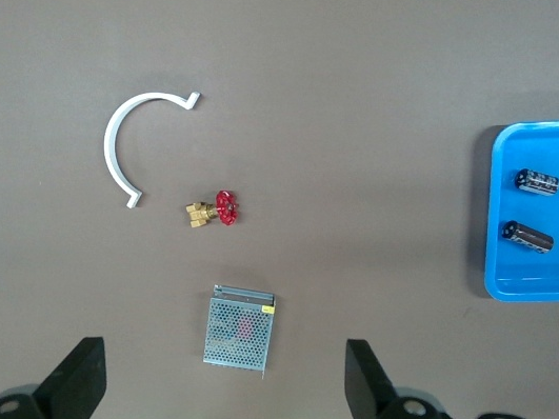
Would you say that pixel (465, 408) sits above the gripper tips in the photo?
No.

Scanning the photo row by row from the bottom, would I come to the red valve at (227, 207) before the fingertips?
No.

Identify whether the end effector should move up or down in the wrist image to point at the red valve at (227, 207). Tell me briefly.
The gripper should go up.

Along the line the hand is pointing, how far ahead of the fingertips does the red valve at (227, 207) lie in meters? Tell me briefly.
The red valve at (227, 207) is 0.430 m ahead.

